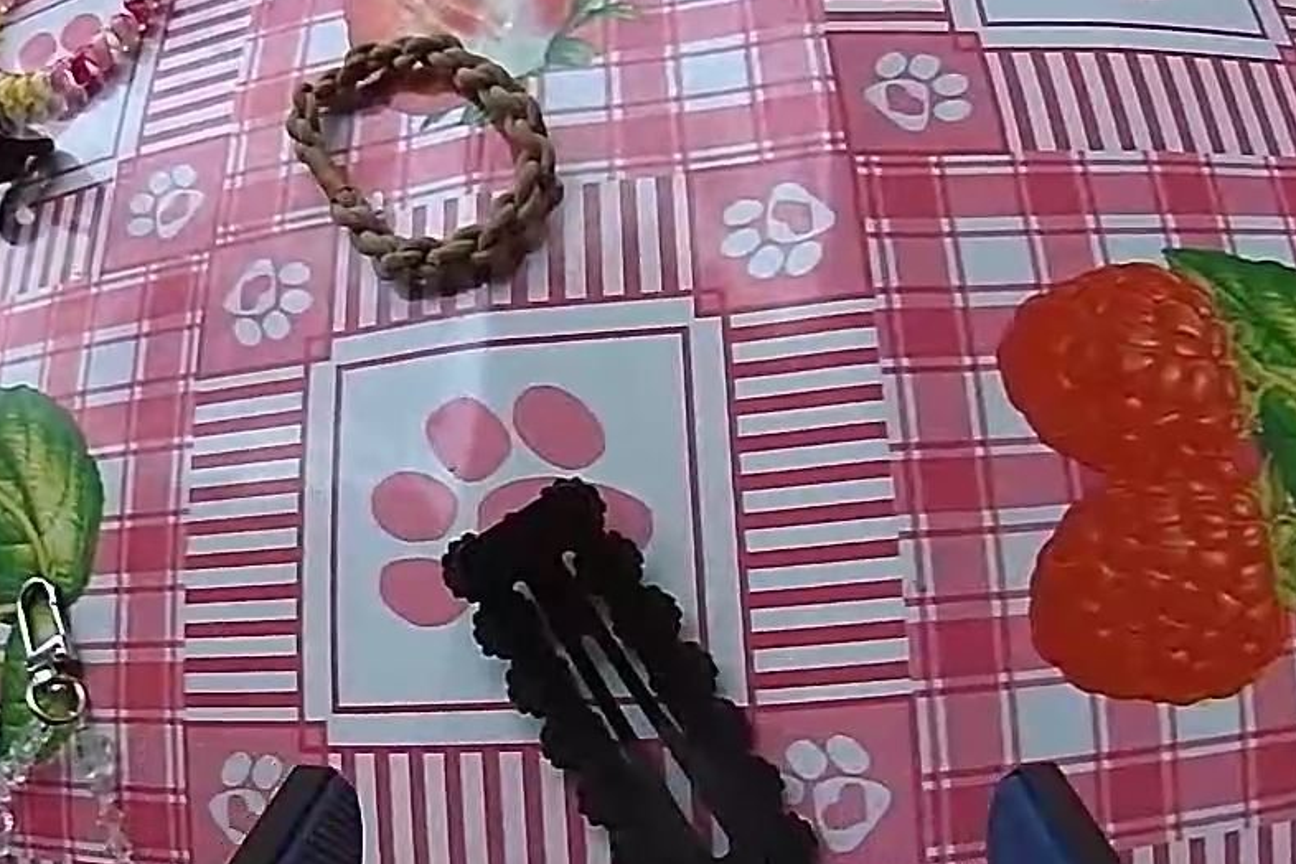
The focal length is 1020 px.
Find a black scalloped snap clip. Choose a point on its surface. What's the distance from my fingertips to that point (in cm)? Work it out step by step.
Where the fingertips would meet: pixel (678, 798), depth ~ 12.9 cm
Black scalloped snap clip: pixel (592, 640), depth ~ 15.8 cm
Forward = object depth - fingertip depth = 15.8 - 12.9 = 2.9 cm
Right of the fingertips ~ -1.3 cm
Down from the fingertips ~ -1.7 cm
Straight-line distance = sqrt(forward**2 + right**2 + down**2) = sqrt(2.9**2 + (-1.3)**2 + (-1.7)**2) = 3.6 cm
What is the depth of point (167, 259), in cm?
18.8
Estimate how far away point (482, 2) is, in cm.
18.9
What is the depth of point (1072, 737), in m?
0.150
